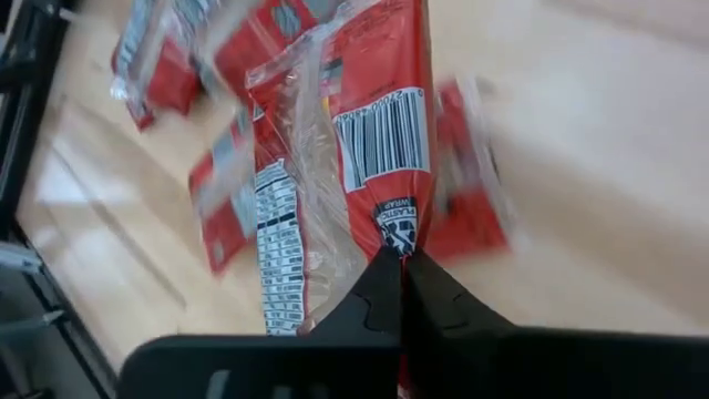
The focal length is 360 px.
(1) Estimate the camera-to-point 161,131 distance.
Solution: 0.363 metres
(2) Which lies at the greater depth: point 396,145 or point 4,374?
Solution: point 4,374
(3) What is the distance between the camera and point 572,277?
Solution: 0.178 metres
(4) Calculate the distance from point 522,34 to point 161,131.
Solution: 0.337 metres
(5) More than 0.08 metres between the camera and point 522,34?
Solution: yes
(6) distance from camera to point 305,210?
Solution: 0.145 metres
